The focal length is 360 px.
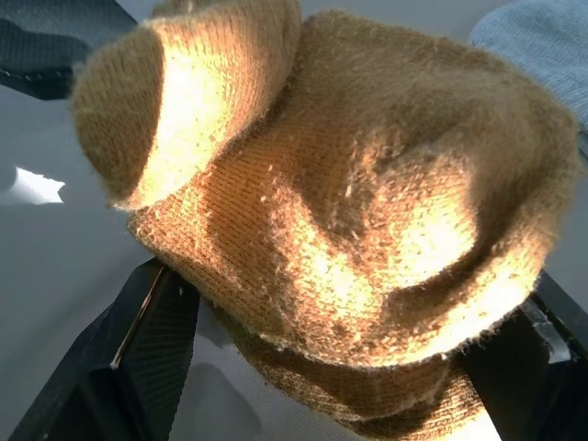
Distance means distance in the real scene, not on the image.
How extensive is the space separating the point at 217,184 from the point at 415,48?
4.9 centimetres

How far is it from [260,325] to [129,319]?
0.93 inches

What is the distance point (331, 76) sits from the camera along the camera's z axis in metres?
0.072

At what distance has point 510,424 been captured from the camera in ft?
0.221

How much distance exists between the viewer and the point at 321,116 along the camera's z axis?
66 mm

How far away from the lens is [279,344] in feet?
0.207

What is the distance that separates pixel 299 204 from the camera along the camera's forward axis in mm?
61

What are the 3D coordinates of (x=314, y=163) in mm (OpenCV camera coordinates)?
(4, -10, 62)

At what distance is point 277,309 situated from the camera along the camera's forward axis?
2.38 inches

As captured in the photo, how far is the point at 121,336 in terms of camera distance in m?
0.062

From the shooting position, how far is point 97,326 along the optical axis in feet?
0.212

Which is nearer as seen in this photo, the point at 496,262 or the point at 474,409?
the point at 496,262

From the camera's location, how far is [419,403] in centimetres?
7.9

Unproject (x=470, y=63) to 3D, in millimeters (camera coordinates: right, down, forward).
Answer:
(35, -31, 70)

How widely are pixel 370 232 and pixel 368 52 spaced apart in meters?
0.042

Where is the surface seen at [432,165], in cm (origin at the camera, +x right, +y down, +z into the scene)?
(2.1, -0.8, 5.4)

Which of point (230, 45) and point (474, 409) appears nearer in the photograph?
point (230, 45)

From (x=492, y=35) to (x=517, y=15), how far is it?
20mm

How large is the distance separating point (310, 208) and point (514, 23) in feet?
0.530

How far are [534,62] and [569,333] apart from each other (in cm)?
12.9

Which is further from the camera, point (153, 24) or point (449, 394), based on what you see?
point (449, 394)
